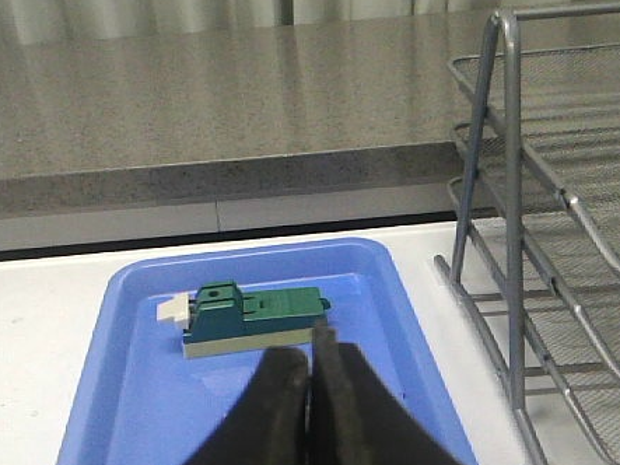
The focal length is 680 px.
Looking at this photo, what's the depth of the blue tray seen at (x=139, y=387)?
542 mm from the camera.
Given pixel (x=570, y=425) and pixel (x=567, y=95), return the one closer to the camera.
Pixel (x=570, y=425) sits closer.
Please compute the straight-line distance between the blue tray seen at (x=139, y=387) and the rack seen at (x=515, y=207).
I'd say 316 mm.
